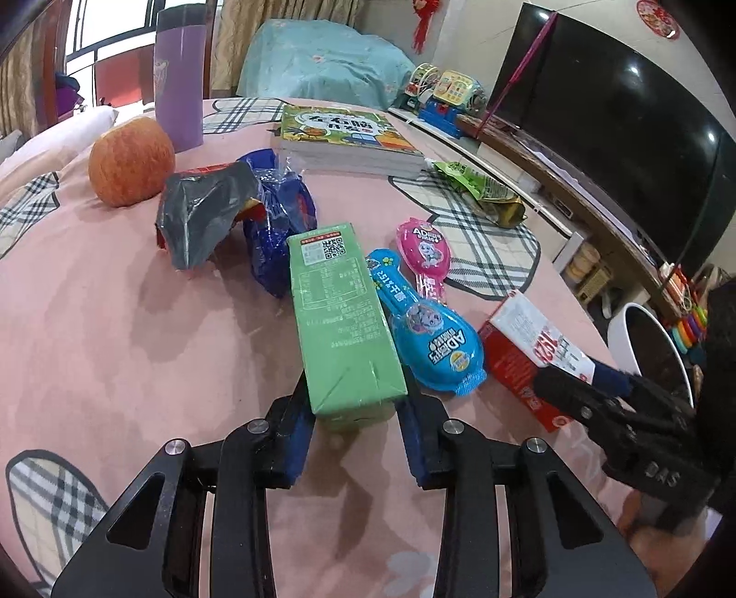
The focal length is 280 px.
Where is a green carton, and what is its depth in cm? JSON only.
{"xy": [343, 318], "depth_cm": 10.8}
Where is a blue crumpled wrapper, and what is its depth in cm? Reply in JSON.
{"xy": [276, 207], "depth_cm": 14.3}
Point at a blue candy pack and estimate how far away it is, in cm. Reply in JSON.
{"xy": [426, 329], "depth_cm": 14.7}
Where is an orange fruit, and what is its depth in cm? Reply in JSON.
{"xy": [131, 159], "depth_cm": 16.0}
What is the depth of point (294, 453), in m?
0.071
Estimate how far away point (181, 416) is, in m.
0.107
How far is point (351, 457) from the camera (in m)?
0.114
